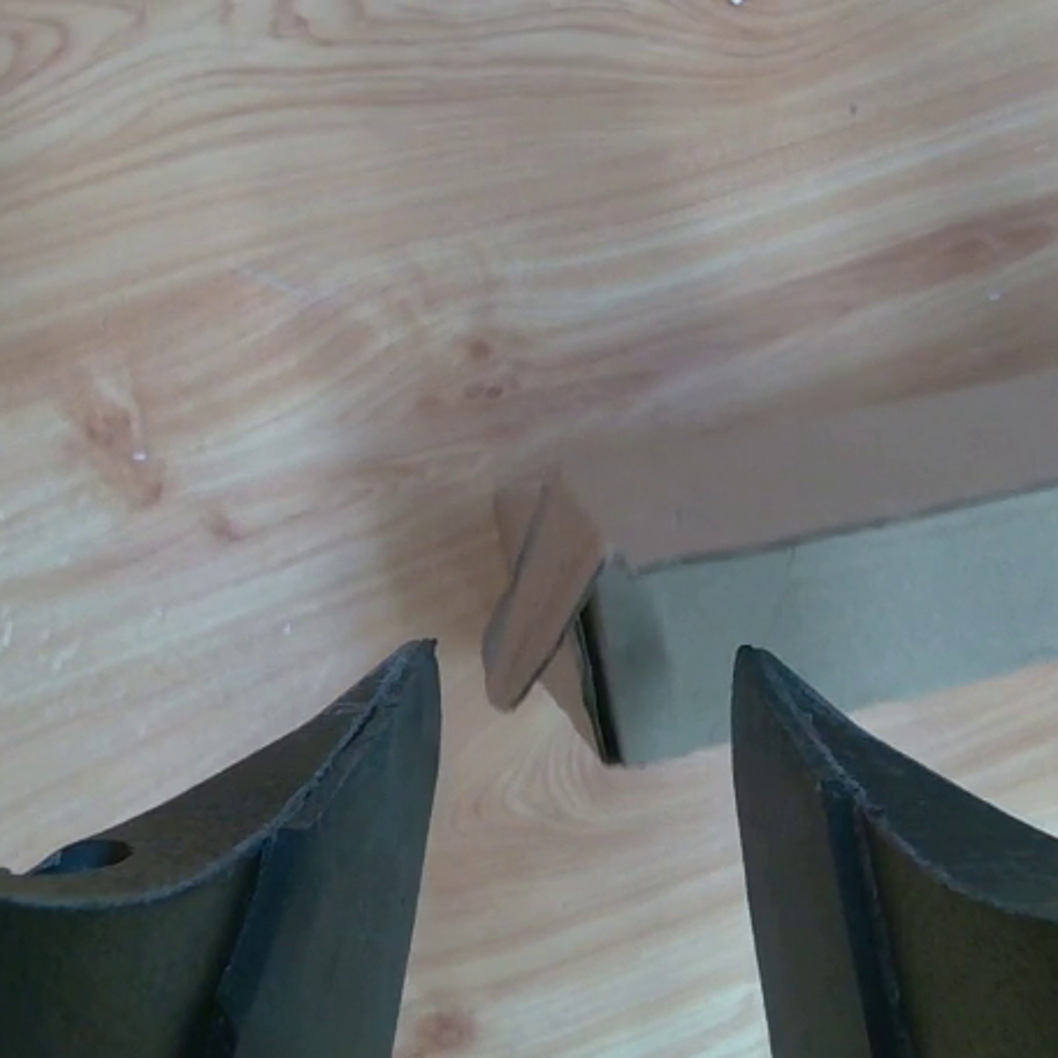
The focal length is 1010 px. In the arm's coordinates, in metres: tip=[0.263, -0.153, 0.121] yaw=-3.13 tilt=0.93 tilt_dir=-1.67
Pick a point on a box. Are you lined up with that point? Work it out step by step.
Box: pixel (873, 571)
Where the gripper would land if lowered vertically: (566, 654)
Error right in the image ≈ 0.054 m
Error up in the image ≈ 0.014 m
Image right, in the arm's axes = (cos(yaw), sin(yaw)) = (cos(-3.13), sin(-3.13)) = (-1.000, -0.012)
Image up, in the arm's axes = (-sin(yaw), cos(yaw)) = (0.012, -1.000)
Move = error right · image right + error up · image up = 0.054 · (-1.000, -0.012) + 0.014 · (0.012, -1.000) = (-0.054, -0.015) m
Goal = tip + move = (0.263, -0.153) + (-0.054, -0.015) = (0.209, -0.168) m
Length of the move = √((-0.054)² + (-0.015)²) = 0.056 m
Lined up (within 0.02 m)? 0.056 ≥ 0.02, so no
